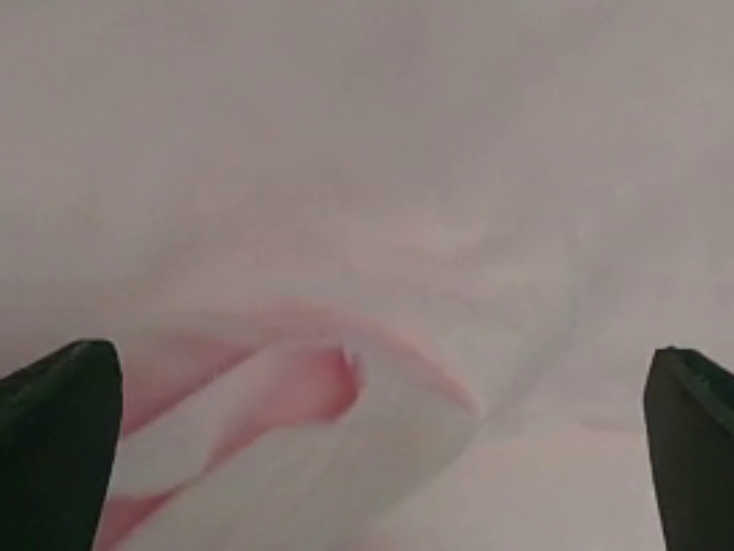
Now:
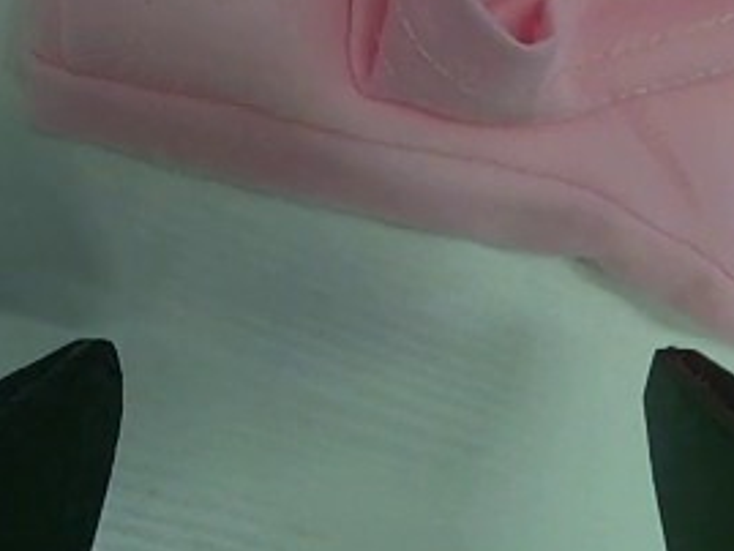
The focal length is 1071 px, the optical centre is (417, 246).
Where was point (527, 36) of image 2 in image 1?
hidden
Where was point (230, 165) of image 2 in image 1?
out of view
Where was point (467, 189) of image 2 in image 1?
hidden
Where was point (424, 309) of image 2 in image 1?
out of view
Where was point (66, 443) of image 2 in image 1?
on the gripper
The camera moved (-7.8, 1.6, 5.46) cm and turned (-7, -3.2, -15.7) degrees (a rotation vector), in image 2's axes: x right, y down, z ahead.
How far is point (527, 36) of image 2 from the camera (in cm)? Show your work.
Match in image 1: hidden, so can't triangulate
Estimated depth: about 15.6 cm
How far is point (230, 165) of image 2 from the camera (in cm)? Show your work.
Match in image 1: out of view, so can't triangulate
Estimated depth: about 14.9 cm
